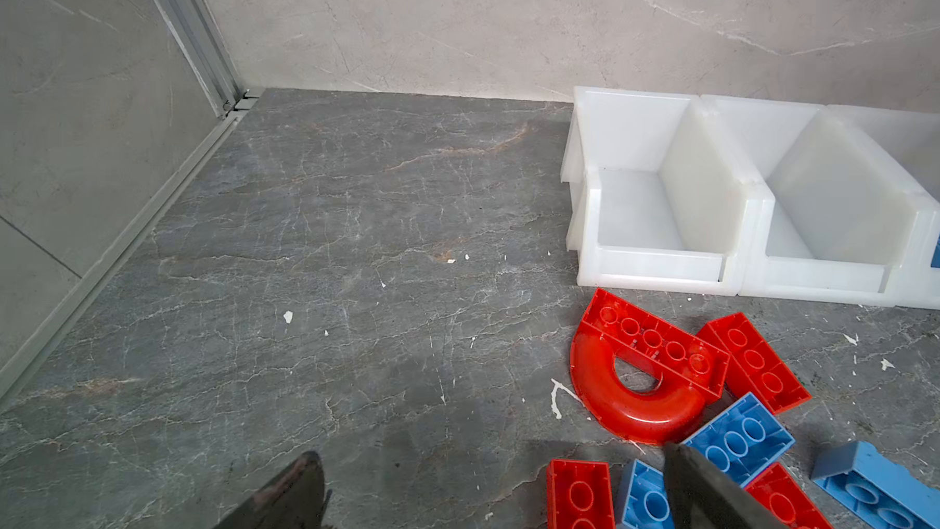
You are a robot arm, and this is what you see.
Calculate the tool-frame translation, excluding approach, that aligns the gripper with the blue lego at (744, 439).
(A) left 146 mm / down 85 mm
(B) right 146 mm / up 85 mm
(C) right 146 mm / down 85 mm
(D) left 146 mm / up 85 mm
C
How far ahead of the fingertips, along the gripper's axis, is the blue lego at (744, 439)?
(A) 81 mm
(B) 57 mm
A
